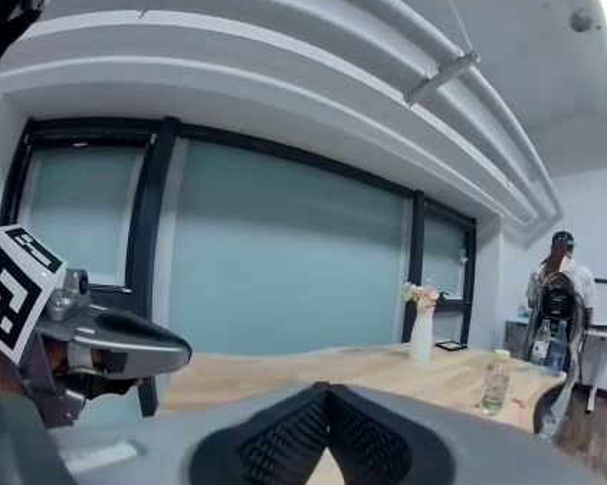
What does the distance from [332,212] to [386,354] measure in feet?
2.94

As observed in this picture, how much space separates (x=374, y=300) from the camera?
1440mm

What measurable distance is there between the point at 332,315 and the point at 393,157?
1041mm

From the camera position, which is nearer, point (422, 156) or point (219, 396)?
point (219, 396)

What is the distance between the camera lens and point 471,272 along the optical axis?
1.85m

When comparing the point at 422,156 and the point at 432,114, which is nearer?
the point at 432,114

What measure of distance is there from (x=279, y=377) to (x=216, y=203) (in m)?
0.92

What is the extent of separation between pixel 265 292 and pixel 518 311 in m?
3.08

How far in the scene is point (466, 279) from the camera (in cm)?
186.0

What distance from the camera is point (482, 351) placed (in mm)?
836

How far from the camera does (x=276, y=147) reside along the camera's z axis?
1.23m

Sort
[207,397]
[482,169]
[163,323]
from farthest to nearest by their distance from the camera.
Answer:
[482,169], [163,323], [207,397]

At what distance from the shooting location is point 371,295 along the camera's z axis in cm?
143.5

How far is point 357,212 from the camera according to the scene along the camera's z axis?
4.777 feet

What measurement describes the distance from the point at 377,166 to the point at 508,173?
1.18 meters

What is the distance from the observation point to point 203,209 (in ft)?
3.68

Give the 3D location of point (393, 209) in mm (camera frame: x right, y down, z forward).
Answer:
(674, -265, 1580)

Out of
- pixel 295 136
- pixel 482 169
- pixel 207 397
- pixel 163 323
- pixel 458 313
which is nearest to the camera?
pixel 207 397

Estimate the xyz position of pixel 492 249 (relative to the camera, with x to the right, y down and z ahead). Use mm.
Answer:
(1861, 6, 1719)

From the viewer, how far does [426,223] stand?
1.71 meters

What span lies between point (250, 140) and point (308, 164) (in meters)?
0.36

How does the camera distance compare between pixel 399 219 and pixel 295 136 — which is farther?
pixel 399 219

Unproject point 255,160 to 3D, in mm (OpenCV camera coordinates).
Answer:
(-278, -475, 1245)
